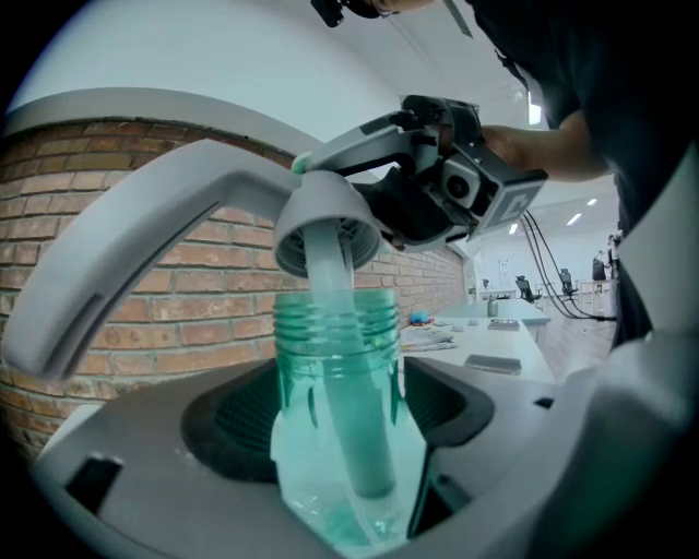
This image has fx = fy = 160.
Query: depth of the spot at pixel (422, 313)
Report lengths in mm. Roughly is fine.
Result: ~925 millimeters
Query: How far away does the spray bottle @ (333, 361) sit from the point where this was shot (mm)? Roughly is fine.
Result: ~64 millimeters
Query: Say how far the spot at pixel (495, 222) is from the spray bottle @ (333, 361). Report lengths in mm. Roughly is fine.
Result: ~154 millimeters
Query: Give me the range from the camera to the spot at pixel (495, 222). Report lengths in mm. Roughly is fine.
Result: ~104 millimeters
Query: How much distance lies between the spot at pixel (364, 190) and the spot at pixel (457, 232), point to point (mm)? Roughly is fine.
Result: ~95 millimeters
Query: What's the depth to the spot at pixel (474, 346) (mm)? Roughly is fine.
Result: ~485 millimeters
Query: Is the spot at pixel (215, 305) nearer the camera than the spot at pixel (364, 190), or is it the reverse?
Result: the spot at pixel (364, 190)
